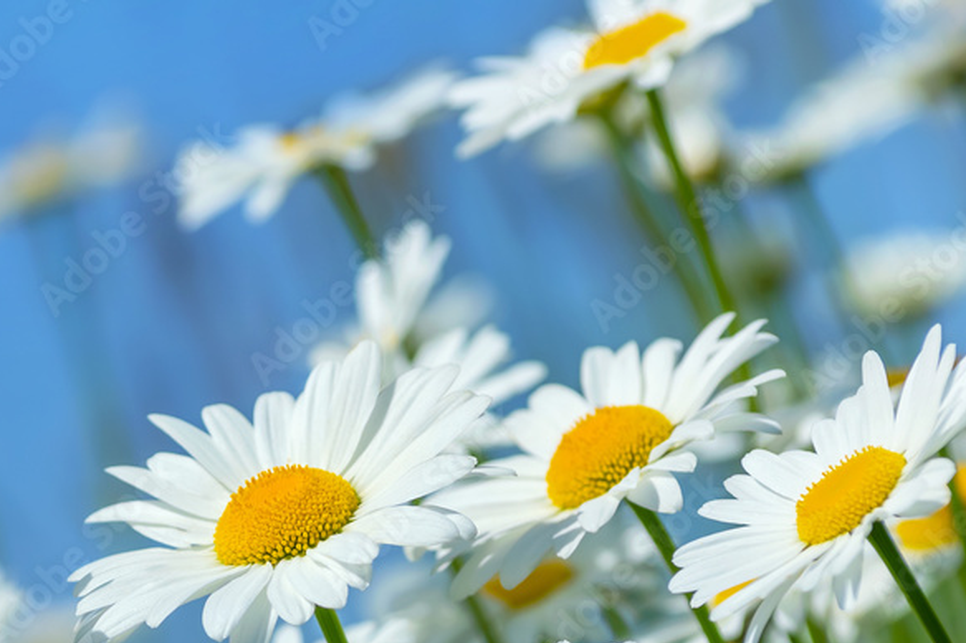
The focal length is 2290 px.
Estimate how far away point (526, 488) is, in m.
0.277
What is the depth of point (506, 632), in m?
0.325
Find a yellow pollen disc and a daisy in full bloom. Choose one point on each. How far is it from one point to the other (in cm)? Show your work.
Yellow pollen disc: at (283, 514), depth ≈ 25.4 cm
Daisy in full bloom: at (285, 504), depth ≈ 25.5 cm
Offset in the image plane ≈ 0.1 cm
Depth offset = 25.5 − 25.4 = 0.1 cm
Straight-line distance = √(offset in the image plane² + depth offset²) = √(0.1² + 0.1²) = 0.1 cm
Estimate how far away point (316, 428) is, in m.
0.267
